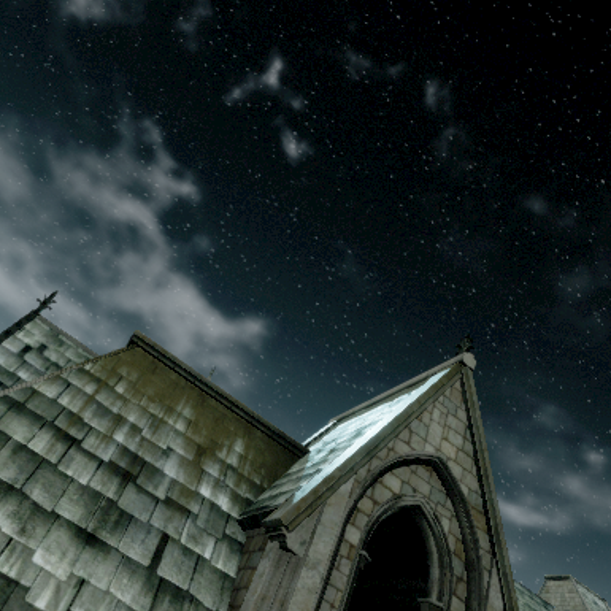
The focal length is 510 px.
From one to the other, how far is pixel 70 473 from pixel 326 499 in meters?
4.50

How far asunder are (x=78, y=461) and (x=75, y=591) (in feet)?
7.37

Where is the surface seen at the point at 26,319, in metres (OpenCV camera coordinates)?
(-7.81, 0.53, 13.50)

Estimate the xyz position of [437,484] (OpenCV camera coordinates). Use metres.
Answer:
(2.61, 3.71, 10.39)

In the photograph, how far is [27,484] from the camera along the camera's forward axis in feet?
25.9

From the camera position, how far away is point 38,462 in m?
8.30

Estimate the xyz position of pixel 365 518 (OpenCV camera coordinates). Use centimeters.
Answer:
(106, 393, 917)

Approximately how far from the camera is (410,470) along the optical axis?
33.5 ft

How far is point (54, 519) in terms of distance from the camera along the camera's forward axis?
7.80 metres

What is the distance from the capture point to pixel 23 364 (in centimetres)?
1231

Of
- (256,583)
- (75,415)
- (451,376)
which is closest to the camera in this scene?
(256,583)

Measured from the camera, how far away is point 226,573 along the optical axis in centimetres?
914

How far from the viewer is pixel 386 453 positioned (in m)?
9.86

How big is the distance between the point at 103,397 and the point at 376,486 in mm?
5773

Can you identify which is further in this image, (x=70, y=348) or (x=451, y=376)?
(x=70, y=348)

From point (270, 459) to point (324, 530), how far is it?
13.0 ft

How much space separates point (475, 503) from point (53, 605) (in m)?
7.86

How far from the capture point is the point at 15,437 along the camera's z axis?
27.4 feet

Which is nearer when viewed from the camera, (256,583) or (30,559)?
(30,559)

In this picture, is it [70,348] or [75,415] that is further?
[70,348]

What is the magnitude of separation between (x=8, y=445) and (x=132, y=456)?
90.5 inches

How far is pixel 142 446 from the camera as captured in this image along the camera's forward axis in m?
9.97

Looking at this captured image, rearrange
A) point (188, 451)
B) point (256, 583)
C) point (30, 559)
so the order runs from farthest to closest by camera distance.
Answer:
point (188, 451) > point (256, 583) > point (30, 559)
